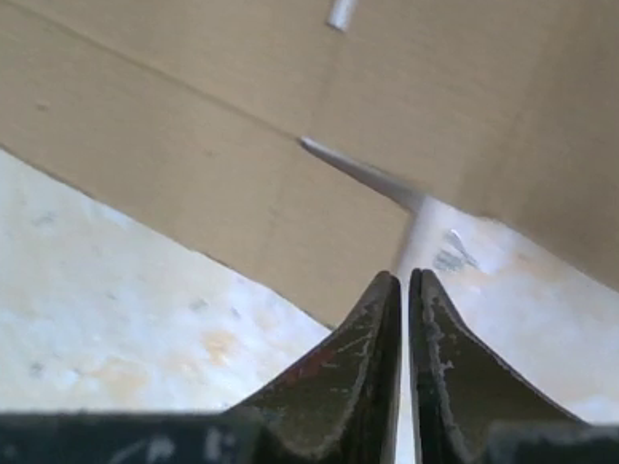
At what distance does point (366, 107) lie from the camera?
7.03 inches

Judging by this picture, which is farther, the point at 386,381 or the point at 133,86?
the point at 133,86

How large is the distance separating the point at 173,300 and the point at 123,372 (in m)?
0.041

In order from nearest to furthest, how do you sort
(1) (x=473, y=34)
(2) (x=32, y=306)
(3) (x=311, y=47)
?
(1) (x=473, y=34) < (3) (x=311, y=47) < (2) (x=32, y=306)

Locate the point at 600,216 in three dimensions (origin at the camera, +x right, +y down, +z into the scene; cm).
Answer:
(7.1, -0.4, 16.0)

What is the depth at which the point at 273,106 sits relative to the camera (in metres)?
0.191

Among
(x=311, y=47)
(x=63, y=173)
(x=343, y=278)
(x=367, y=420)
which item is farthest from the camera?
(x=63, y=173)

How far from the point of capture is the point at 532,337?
0.591 feet

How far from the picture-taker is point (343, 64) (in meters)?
0.177

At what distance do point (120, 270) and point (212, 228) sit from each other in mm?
42

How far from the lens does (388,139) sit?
0.587ft

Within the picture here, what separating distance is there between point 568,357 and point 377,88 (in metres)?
0.087

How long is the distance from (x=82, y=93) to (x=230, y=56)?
0.180ft

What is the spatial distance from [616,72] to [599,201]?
3.2cm

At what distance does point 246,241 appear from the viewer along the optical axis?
212mm

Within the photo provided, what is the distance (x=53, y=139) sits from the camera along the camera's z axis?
0.761 ft

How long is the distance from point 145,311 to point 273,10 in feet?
0.367

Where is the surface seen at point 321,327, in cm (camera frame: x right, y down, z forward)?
(0.4, 2.8, 21.1)

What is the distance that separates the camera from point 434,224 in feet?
0.596

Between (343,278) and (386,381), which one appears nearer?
(386,381)

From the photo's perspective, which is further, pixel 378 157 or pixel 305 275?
pixel 305 275

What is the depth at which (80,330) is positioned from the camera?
25.9 cm

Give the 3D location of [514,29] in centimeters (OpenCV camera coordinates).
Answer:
(4.8, -4.7, 15.4)
